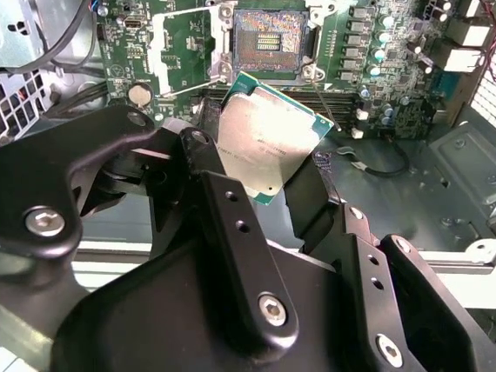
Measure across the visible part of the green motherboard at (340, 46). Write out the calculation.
Physical span ≈ 30.3 cm
Edge pixels: (101, 46), (481, 46)
Span in pixels = 481 - 101 = 380 px
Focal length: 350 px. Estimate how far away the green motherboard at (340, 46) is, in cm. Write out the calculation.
Depth = focal length · physical span / span in pixels = 350 · 30.3 / 380 = 27.9 cm
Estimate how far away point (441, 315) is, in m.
0.090
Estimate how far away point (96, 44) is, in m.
0.304
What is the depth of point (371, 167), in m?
0.306
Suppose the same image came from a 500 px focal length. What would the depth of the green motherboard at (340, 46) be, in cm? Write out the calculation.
Depth = focal length · physical span / span in pixels = 500 · 30.3 / 380 = 39.9 cm
